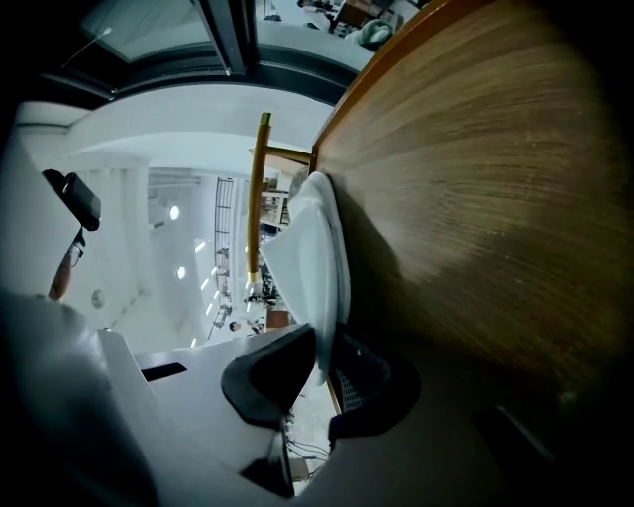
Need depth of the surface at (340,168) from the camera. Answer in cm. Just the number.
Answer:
16
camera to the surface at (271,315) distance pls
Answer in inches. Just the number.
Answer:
85
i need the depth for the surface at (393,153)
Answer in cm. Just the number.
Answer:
8
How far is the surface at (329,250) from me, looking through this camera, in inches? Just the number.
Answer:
5
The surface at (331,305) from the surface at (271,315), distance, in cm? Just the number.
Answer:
239
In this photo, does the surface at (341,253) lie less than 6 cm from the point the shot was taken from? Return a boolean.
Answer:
false
